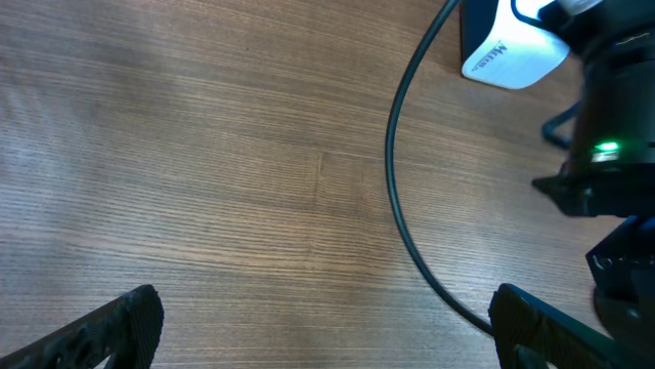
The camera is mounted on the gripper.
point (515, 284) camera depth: 0.305 m
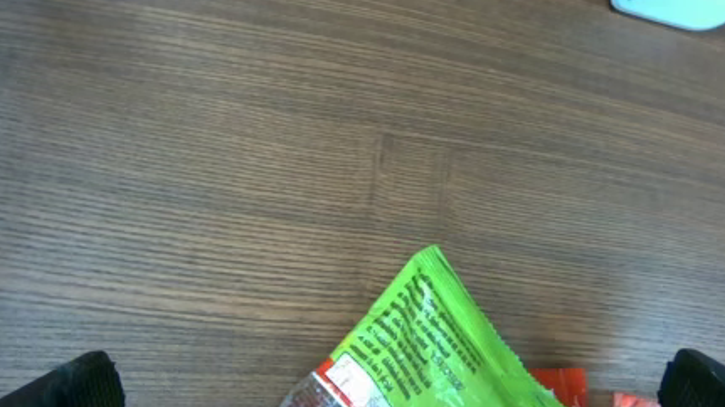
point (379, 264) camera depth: 0.259 m
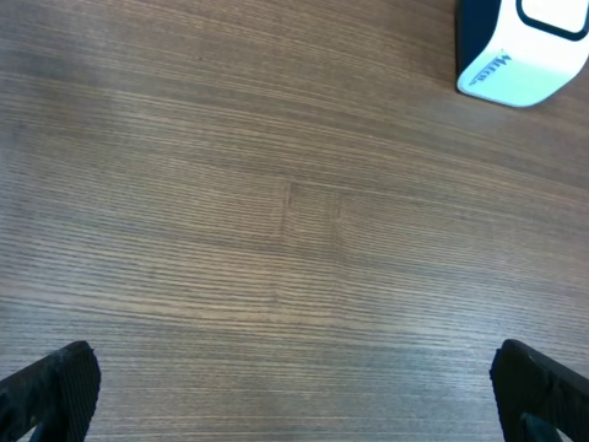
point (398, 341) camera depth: 0.272 m
